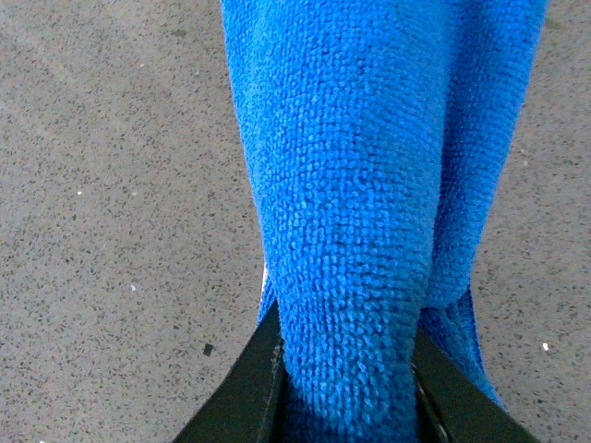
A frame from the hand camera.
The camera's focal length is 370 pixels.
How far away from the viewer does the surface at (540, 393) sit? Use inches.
about 8.5 in

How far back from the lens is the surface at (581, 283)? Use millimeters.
about 227 mm

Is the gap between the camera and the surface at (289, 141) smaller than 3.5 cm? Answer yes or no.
no

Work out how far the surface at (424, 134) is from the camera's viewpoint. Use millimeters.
about 73 mm

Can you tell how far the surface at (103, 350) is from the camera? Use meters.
about 0.252 m

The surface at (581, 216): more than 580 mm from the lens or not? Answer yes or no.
no

